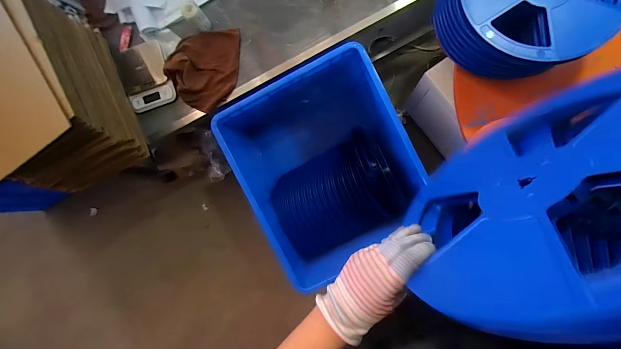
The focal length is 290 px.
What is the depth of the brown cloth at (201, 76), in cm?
84.1
